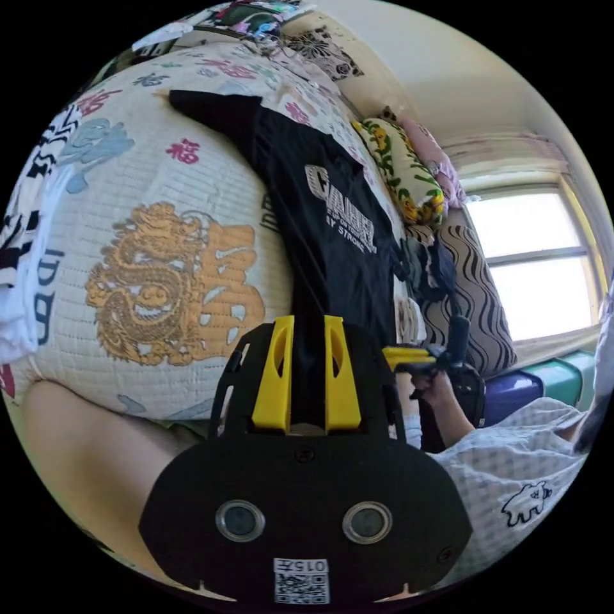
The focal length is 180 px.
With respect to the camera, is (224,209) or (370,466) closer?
(370,466)

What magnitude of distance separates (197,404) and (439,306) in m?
1.423

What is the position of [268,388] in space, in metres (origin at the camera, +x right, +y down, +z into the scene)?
(-0.017, 0.032, 0.072)

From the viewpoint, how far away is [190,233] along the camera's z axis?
0.192m

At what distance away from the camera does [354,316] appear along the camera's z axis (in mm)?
433

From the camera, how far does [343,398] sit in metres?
0.069

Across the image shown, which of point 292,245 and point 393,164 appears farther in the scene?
point 393,164

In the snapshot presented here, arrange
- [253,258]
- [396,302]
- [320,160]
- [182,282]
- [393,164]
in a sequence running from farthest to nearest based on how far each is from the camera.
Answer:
1. [393,164]
2. [396,302]
3. [320,160]
4. [253,258]
5. [182,282]

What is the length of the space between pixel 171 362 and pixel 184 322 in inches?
1.97

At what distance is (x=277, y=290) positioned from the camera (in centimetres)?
29.3

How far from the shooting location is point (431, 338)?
1.083 metres

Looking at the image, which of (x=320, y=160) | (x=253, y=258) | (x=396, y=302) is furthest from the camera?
(x=396, y=302)

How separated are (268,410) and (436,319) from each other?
1.380 m

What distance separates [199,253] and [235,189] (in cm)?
13.7

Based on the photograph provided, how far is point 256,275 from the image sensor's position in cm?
26.8

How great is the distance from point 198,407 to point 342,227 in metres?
0.482

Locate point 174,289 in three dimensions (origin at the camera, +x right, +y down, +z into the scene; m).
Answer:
(-0.158, -0.028, 0.176)

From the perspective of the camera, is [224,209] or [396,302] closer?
[224,209]

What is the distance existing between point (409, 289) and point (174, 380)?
110.3 cm

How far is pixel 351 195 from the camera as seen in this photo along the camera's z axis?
51.0 centimetres

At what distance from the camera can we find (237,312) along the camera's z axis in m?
0.239

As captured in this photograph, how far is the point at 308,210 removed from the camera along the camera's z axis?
345 millimetres

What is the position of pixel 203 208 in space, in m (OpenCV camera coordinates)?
(-0.151, -0.150, 0.206)
